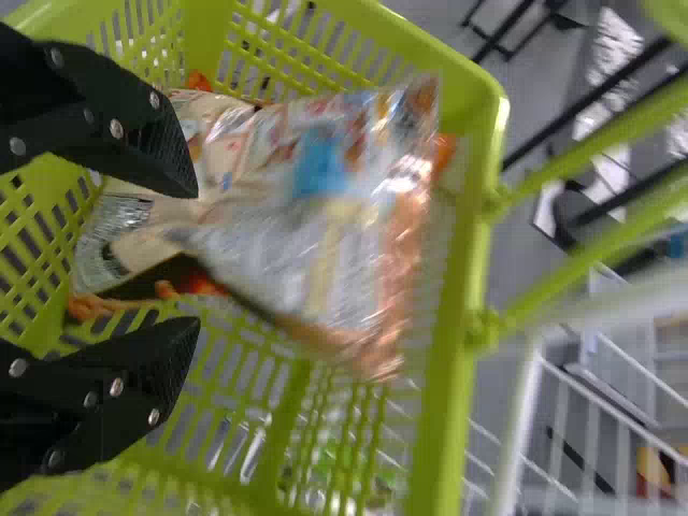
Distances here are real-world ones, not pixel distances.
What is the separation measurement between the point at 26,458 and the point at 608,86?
1379mm

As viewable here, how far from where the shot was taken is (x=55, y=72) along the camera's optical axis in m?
0.10

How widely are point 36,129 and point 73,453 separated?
0.08 meters

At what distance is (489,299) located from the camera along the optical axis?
5.211ft

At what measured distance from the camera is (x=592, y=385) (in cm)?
154.6

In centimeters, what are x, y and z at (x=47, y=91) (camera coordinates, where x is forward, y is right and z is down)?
(10.4, -7.5, -4.1)

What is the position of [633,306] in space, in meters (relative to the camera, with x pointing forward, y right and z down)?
(0.198, 0.135, 0.024)

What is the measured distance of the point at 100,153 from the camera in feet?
0.41

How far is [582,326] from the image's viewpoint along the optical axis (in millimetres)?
222

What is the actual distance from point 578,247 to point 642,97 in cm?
64.6

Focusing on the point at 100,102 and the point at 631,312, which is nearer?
the point at 100,102

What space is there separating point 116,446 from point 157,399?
0.02 m

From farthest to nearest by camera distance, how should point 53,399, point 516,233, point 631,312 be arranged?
point 516,233 > point 631,312 > point 53,399

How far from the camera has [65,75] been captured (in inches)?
4.04

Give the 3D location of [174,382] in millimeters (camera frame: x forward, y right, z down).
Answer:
(147, -61, 44)

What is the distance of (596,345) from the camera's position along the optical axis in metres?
1.59

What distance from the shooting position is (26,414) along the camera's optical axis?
100 mm

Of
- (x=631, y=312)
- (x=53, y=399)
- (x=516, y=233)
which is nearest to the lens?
(x=53, y=399)

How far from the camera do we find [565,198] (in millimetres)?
1985

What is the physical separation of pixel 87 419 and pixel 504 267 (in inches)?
68.07

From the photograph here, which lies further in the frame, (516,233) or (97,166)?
(516,233)
